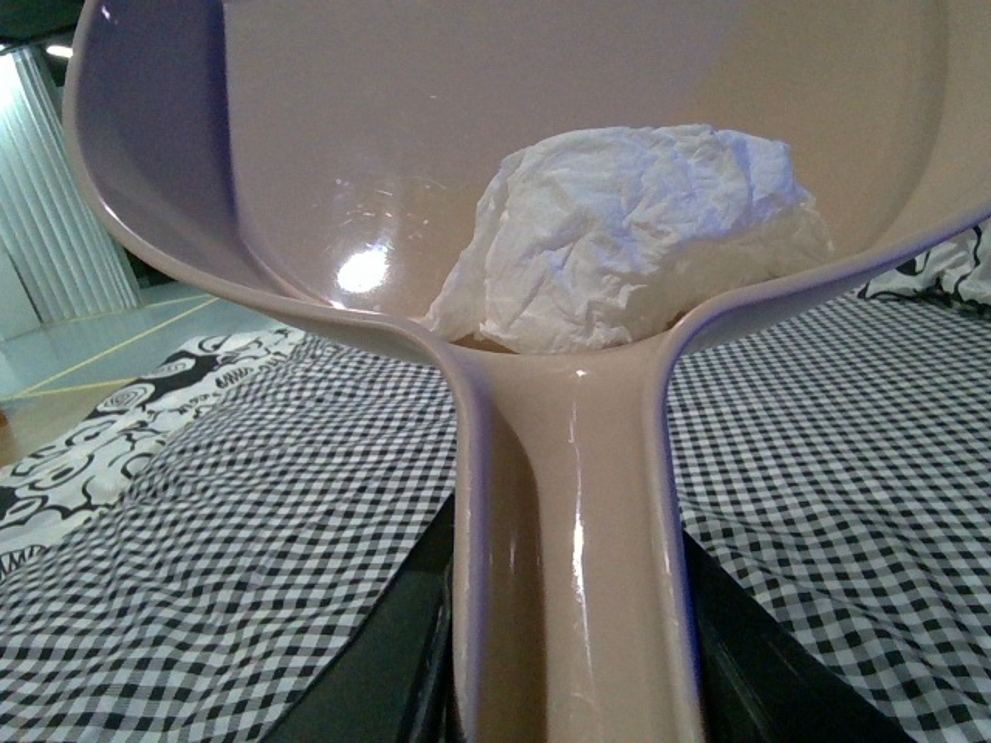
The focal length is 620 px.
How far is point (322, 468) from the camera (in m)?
0.723
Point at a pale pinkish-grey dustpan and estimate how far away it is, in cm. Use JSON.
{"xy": [312, 140], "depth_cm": 19.2}
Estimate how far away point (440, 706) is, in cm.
6.7
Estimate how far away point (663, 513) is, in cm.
7.8
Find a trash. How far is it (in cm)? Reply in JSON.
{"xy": [635, 232], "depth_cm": 11.2}
